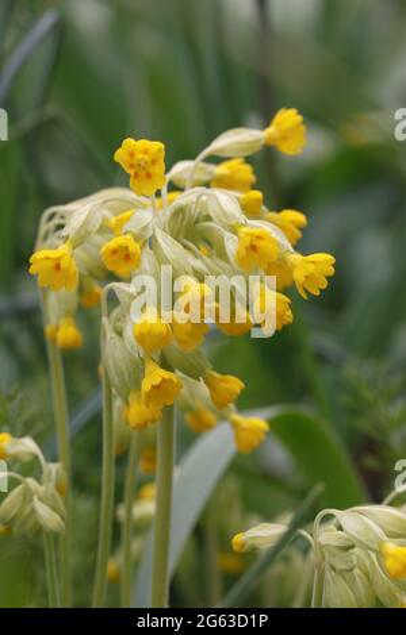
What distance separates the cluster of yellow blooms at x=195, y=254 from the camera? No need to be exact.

It's 45 cm away.

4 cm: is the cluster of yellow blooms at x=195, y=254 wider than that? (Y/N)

Y.

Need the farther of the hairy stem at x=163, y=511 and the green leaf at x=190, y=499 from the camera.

The green leaf, I'd say.

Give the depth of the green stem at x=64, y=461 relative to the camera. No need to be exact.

47 cm.

